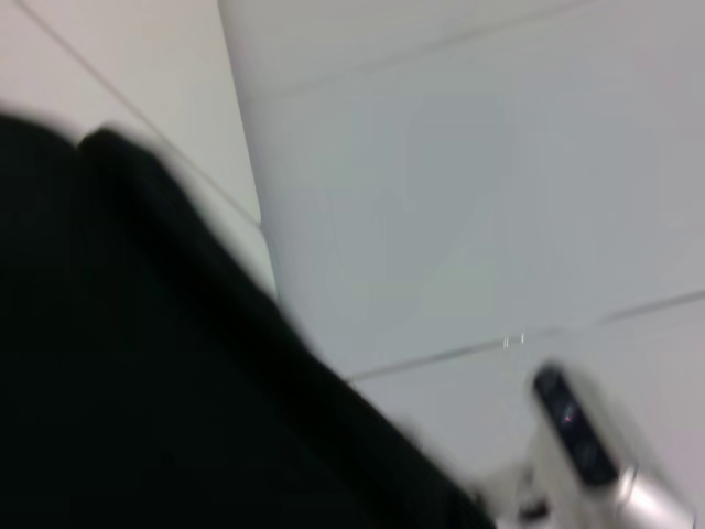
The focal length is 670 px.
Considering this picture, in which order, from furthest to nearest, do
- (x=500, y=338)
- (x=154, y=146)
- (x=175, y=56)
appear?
(x=500, y=338) > (x=175, y=56) > (x=154, y=146)

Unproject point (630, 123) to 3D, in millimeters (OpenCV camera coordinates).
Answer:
(323, -164, 767)

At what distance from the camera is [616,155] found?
763mm

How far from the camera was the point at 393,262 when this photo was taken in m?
0.77

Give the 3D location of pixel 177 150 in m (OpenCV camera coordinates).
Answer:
(-0.137, -0.097, 0.554)

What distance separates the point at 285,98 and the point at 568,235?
14.65 inches

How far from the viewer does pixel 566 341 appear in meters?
0.73

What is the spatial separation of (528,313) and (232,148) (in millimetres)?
373

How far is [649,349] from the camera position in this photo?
724mm

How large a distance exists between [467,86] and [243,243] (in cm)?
33.1

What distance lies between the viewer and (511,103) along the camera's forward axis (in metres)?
0.79

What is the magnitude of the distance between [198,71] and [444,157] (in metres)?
0.29

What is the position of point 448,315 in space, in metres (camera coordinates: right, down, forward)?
(0.117, 0.053, 0.756)

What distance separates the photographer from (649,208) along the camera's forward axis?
0.75 m

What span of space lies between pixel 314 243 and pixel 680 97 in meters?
0.45

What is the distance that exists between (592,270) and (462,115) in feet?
0.76

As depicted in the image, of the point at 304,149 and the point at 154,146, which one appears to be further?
the point at 304,149

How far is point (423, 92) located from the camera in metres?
0.80

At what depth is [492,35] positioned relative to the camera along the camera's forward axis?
80.5 cm

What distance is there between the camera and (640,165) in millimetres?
758

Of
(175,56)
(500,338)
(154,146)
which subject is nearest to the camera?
(154,146)

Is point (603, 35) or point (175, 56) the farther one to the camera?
point (603, 35)

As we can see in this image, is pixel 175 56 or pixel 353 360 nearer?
pixel 175 56
